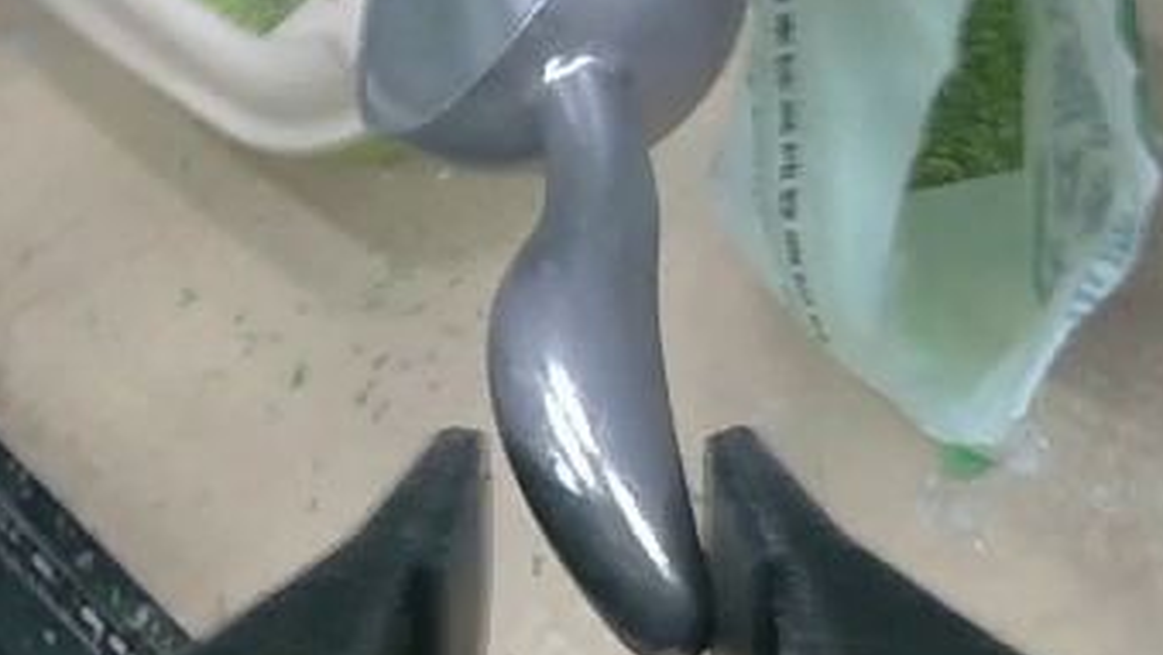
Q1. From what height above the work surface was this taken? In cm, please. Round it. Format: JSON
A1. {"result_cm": 55}

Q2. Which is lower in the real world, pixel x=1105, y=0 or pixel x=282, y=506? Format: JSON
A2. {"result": "pixel x=282, y=506"}

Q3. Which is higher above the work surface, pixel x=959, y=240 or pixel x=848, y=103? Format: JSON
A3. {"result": "pixel x=848, y=103"}

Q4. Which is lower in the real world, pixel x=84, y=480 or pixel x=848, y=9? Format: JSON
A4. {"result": "pixel x=84, y=480"}

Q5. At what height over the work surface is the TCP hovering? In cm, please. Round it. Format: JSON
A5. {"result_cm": 41}

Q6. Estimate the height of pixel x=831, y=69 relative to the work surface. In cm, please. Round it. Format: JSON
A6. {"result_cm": 20}

